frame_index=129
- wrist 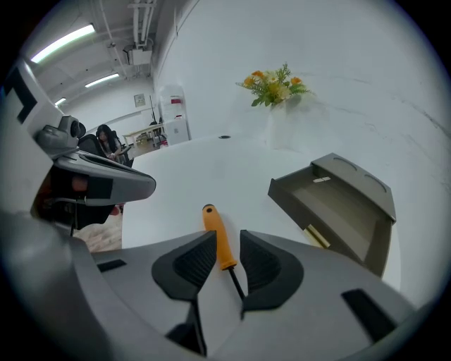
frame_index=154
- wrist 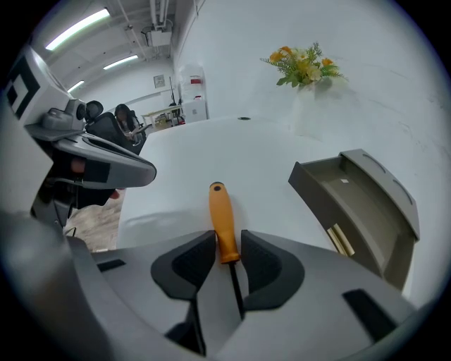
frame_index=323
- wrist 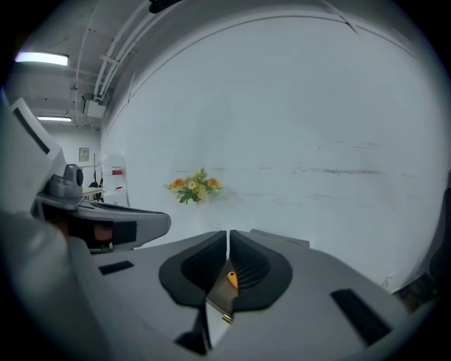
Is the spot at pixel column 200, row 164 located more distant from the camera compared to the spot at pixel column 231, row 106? Yes
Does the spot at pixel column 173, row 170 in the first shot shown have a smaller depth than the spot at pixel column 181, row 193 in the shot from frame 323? Yes
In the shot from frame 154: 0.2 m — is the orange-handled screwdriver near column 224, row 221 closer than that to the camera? Yes
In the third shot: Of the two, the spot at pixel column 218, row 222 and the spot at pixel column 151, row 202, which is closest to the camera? spot at pixel column 218, row 222
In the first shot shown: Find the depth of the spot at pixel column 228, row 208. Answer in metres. 0.188
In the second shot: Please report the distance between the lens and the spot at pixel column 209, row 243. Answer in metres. 0.090
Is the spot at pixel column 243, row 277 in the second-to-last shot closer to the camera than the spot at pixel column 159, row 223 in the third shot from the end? Yes
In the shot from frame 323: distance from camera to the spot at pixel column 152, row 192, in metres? 0.746
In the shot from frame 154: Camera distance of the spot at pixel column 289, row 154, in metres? 0.240
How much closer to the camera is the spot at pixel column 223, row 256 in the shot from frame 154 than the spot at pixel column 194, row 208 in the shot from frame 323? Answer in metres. 0.472
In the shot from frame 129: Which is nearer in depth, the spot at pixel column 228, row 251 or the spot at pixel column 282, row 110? spot at pixel column 228, row 251
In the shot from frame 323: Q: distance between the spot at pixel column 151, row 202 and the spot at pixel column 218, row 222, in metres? 0.634
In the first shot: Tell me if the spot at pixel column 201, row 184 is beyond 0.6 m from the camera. No
